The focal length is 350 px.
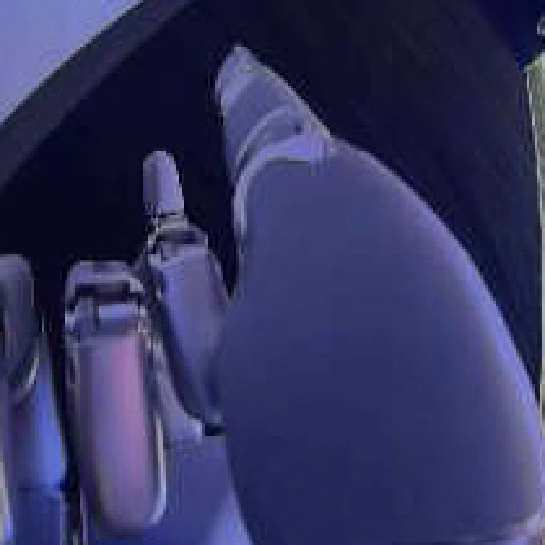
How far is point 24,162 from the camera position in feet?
0.886

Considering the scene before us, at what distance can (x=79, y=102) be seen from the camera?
0.304 m

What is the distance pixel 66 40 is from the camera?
20.9 cm

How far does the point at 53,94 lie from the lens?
25.3cm

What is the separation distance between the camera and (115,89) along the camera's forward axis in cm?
33.0

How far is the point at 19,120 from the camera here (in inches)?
8.79

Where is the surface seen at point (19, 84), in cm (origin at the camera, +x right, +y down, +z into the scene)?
(-17.6, -10.1, 18.8)

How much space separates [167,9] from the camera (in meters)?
0.367

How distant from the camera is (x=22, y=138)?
0.244 m

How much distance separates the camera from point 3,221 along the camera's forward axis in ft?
0.853
